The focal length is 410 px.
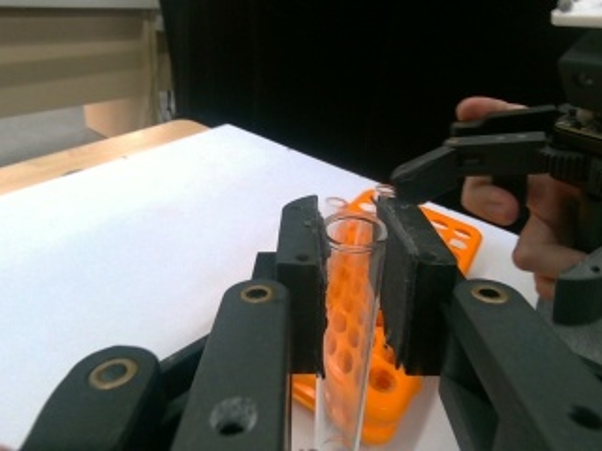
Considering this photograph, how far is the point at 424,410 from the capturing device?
27.7 cm

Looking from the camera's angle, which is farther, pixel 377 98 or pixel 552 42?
pixel 377 98

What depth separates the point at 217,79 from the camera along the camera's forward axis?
1474 mm

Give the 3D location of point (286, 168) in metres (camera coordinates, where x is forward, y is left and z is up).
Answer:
(0.563, 0.019, 0.079)

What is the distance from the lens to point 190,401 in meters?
0.05

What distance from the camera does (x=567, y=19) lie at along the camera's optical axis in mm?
191

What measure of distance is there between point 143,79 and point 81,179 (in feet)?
4.99

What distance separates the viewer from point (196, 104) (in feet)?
4.96

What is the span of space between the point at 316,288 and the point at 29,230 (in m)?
0.40

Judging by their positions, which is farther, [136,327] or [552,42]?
[552,42]

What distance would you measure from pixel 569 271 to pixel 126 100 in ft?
6.87

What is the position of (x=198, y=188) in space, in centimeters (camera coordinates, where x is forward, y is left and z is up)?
(48.6, 12.1, 4.3)

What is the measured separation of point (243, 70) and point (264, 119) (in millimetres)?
185

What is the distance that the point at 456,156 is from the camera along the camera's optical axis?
0.723 ft

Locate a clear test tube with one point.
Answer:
(347, 290)

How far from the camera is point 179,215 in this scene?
43.6 cm

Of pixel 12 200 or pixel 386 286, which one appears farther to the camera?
pixel 12 200

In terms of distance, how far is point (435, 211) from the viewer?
0.45m
